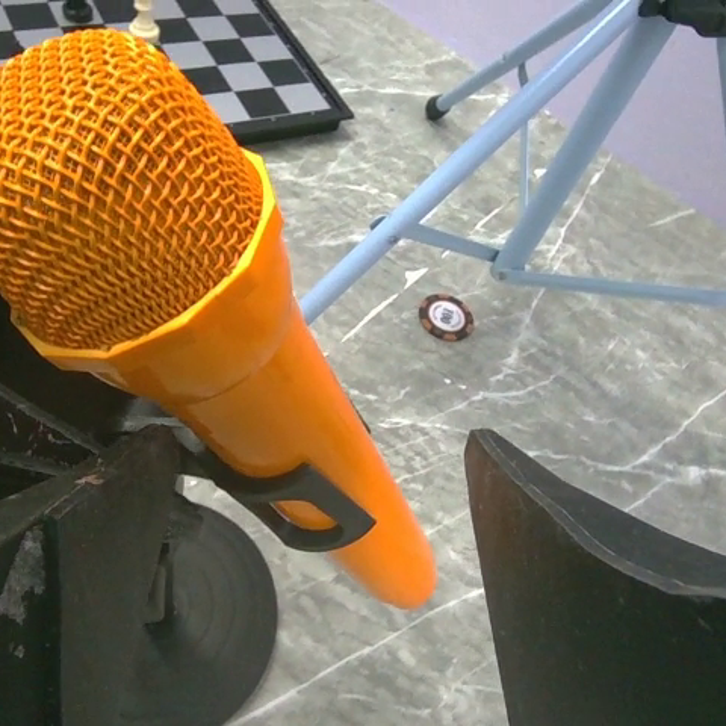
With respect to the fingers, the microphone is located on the left.
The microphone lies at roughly 8.7 cm from the camera.
